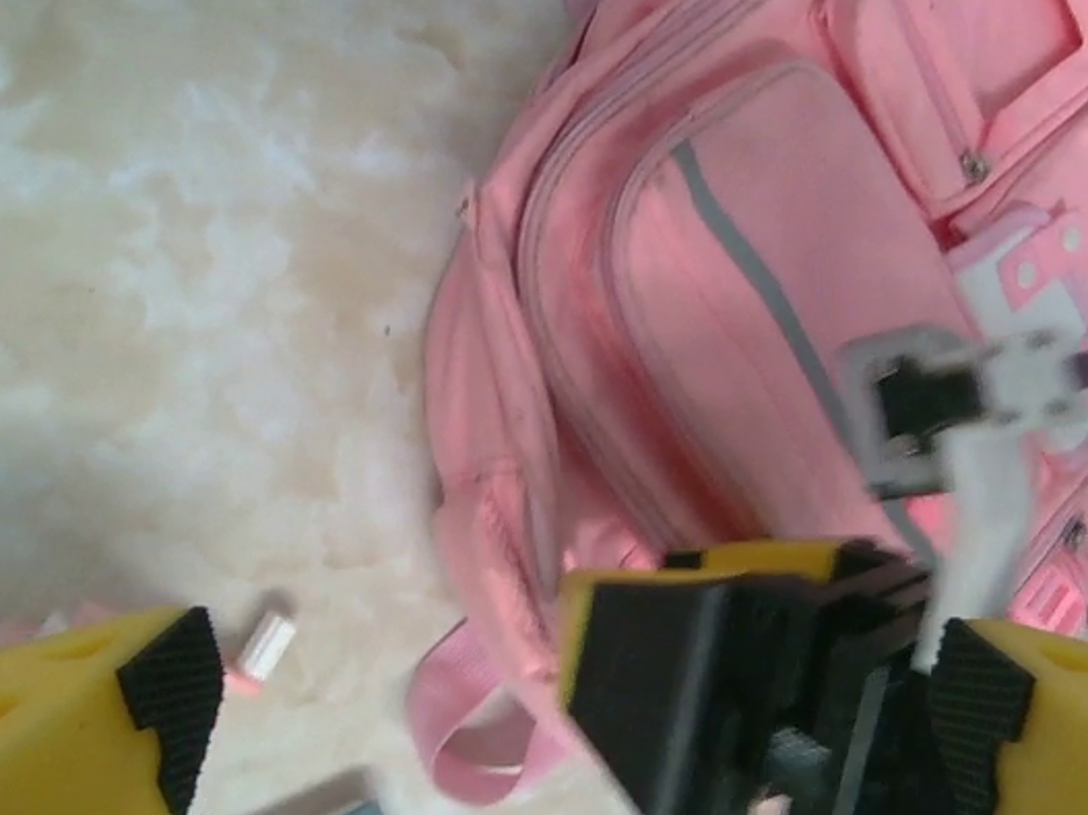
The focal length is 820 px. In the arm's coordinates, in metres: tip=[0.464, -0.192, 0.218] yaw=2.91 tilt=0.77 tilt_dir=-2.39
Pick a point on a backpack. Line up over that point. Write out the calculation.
Backpack: pixel (791, 250)
Going straight down, the gripper lands at: (288, 546)
Offset right in the image ≈ 0.155 m
Offset up in the image ≈ 0.106 m
Image right, in the arm's axes = (cos(yaw), sin(yaw)) = (cos(2.91), sin(2.91)) = (-0.973, 0.230)
Image up, in the arm's axes = (-sin(yaw), cos(yaw)) = (-0.230, -0.973)
Move = offset right * image right + offset up * image up = 0.155 * (-0.973, 0.230) + 0.106 * (-0.230, -0.973) = (-0.175, -0.067) m
Target = tip + move = (0.464, -0.192) + (-0.175, -0.067) = (0.289, -0.259) m
Length of the move = sqrt((-0.175)^2 + (-0.067)^2) = 0.187 m
Already lined up (within 0.02 m)? 0.187 >= 0.02, so no
